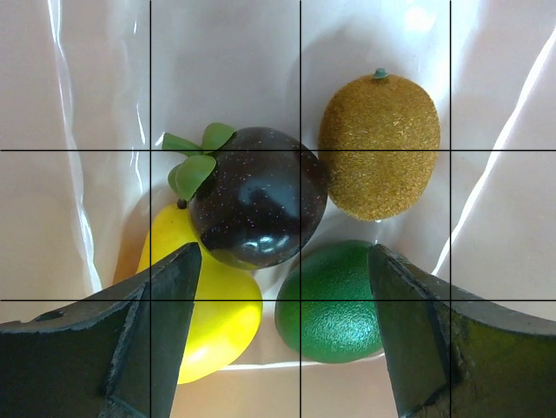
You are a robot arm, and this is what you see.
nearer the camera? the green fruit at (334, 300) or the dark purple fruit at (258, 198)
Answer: dark purple fruit
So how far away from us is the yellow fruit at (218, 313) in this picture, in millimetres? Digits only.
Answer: 167
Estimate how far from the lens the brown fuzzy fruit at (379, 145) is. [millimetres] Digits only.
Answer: 147
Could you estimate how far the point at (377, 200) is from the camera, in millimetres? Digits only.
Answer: 158
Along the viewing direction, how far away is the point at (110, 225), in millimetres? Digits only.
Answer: 165
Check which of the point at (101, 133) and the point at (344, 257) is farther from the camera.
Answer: point at (344, 257)
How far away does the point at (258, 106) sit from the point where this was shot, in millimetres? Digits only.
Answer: 169
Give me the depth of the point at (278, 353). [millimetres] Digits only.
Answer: 218
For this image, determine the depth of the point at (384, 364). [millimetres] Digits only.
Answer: 228
